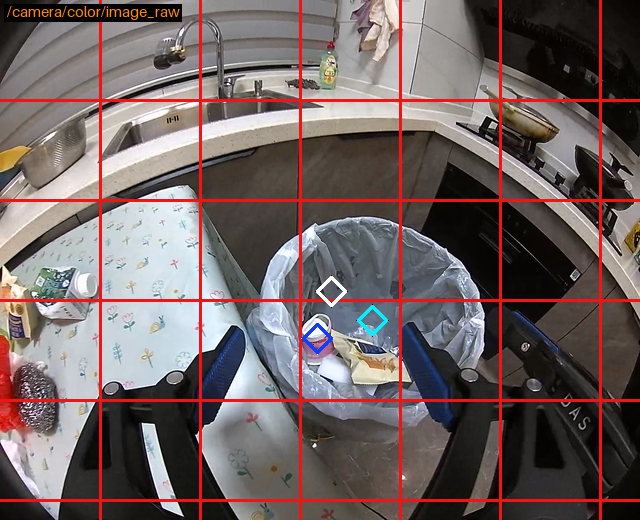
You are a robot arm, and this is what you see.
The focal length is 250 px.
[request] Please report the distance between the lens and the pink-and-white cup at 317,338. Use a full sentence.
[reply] The image puts the pink-and-white cup at 317,338 at a depth of 399 mm.
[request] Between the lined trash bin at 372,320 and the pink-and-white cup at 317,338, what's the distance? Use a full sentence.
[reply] In the real scene, the lined trash bin at 372,320 and the pink-and-white cup at 317,338 are separated by 124 mm, point to point.
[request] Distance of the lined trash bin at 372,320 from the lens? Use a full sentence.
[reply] The camera sees the lined trash bin at 372,320 at a depth of 462 mm.
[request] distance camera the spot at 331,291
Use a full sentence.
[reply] The spot at 331,291 has a depth from the camera of 428 mm.
